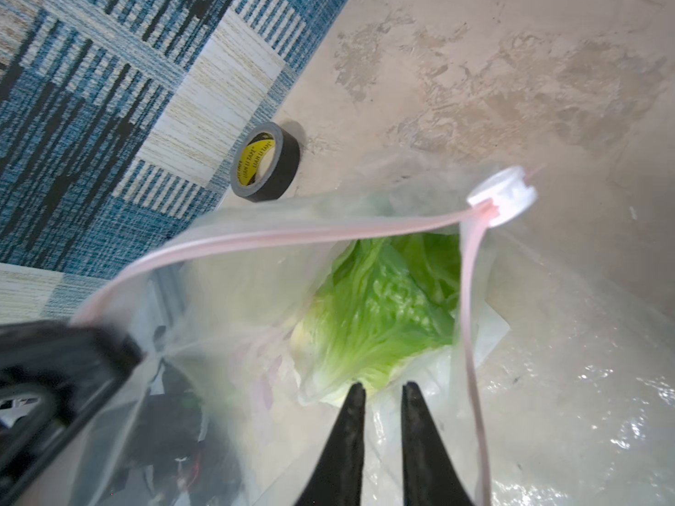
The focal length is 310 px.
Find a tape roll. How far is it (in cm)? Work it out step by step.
Position in the image: (258, 184)
Opposite edges: (243, 197), (287, 132)
Size in the image = √((287 - 243)² + (197 - 132)²) = 78 px
Physical size ≈ 10.0 cm
Distance = focal length × physical size / size in the image = 310 × 10.0 / 78 = 39.7 cm
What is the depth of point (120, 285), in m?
0.080
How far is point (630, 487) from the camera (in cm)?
17.5
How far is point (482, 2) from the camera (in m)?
0.336
